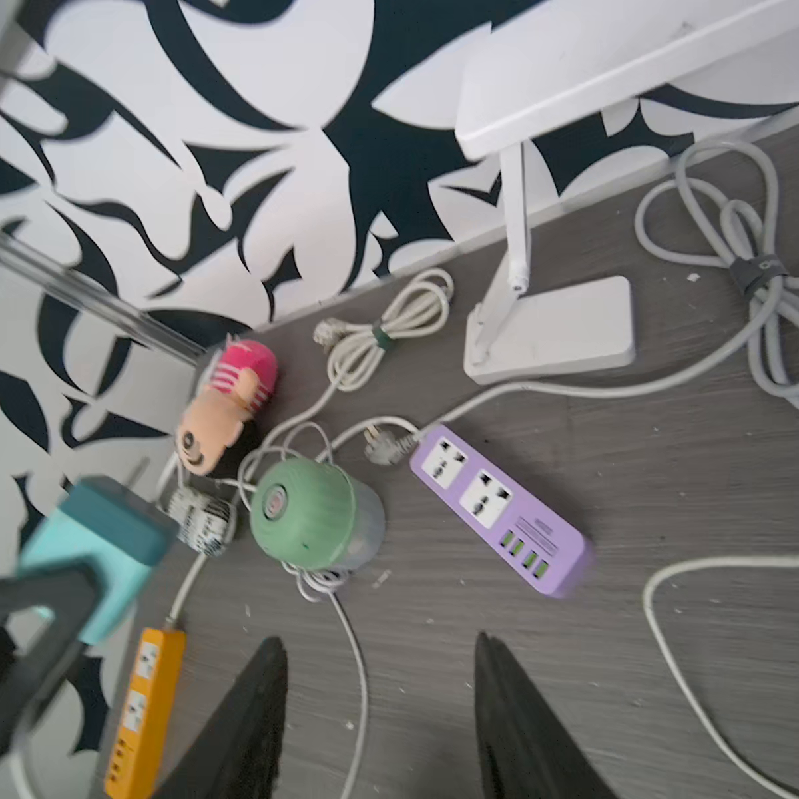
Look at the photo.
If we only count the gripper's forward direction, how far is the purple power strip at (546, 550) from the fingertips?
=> 17.9 cm.
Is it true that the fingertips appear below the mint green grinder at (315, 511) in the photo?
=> Yes.
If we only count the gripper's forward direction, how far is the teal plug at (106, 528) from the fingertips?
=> 6.1 cm.
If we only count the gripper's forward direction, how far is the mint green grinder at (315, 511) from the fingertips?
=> 22.5 cm.
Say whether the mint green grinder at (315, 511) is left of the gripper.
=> Yes.
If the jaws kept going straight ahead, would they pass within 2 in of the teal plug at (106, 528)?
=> No.
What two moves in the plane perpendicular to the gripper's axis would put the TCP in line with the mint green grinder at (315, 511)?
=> Left: 6.1 cm, down: 14.7 cm.
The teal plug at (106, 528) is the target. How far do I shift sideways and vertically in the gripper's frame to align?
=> Left: 10.1 cm, down: 2.0 cm.
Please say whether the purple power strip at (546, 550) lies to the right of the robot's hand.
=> Yes.
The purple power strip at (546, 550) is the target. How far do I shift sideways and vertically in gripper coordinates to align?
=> Right: 11.1 cm, down: 14.2 cm.
